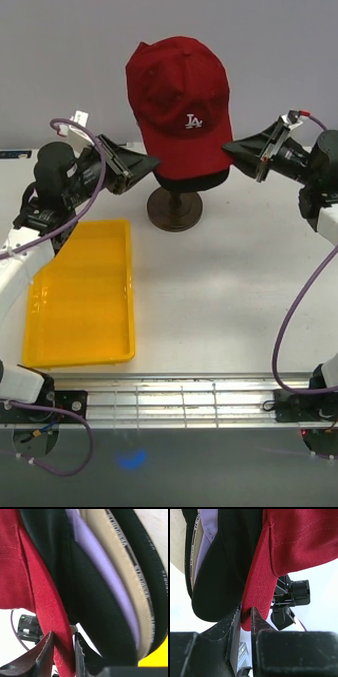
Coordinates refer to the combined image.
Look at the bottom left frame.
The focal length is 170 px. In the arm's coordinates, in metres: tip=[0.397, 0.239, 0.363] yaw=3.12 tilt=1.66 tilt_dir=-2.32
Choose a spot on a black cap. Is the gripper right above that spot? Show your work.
Black cap: pixel (81, 587)
Where the gripper would land: (92, 638)
Offset right in the image ≈ 0.042 m (measured parallel to the ground, though from here the point appears left of the landing spot)
Offset up in the image ≈ -0.021 m (measured parallel to the ground, though from here the point appears above the landing spot)
Image right, in the arm's axes = (cos(yaw), sin(yaw)) = (cos(3.12), sin(3.12)) = (-1.000, 0.022)
Image up, in the arm's axes = (-sin(yaw), cos(yaw)) = (-0.022, -1.000)
Move = offset right · image right + offset up · image up = 0.042 · (-1.000, 0.022) + (-0.021) · (-0.022, -1.000) = (-0.042, 0.022) m
Goal = tip + move = (0.397, 0.239) + (-0.042, 0.022) = (0.355, 0.261) m
Distance to move = √((-0.042)² + 0.022²) = 0.047 m
Lined up (within 0.02 m)? 0.047 ≥ 0.02, so no
